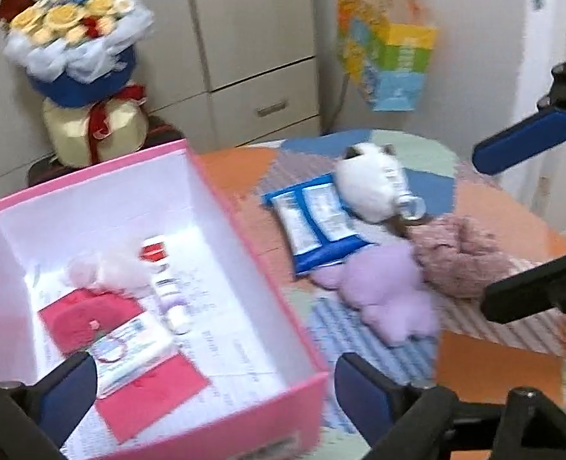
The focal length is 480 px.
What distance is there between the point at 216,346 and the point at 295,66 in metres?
1.05

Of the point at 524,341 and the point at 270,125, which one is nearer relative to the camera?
the point at 524,341

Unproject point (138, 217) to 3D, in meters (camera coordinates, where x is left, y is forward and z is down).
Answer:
(0.148, 0.477, -0.013)

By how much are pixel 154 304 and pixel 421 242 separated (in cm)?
26.6

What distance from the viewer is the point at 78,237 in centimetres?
45.6

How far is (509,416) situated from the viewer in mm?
84

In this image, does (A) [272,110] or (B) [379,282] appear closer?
(B) [379,282]

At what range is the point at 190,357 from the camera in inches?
15.33

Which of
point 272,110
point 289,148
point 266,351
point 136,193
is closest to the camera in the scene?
point 266,351

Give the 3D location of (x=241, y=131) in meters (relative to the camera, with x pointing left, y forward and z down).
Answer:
(0.111, 1.296, -0.274)

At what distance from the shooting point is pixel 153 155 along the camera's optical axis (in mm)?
444

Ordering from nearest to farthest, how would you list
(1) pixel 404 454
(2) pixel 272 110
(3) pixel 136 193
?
(1) pixel 404 454 → (3) pixel 136 193 → (2) pixel 272 110

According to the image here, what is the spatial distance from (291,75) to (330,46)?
0.14 metres

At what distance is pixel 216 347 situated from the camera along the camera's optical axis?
397mm

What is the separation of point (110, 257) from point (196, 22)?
815mm

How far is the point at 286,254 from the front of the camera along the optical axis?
1.602 feet

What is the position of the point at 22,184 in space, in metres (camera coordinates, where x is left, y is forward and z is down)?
(0.607, 0.995, -0.114)

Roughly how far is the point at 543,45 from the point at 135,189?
75.0 cm

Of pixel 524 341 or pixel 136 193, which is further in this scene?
pixel 136 193

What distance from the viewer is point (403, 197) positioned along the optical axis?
0.47 meters

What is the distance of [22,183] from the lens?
3.260 ft

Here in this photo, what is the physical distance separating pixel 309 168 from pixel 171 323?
0.30 metres

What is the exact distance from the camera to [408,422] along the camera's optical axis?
0.09 metres
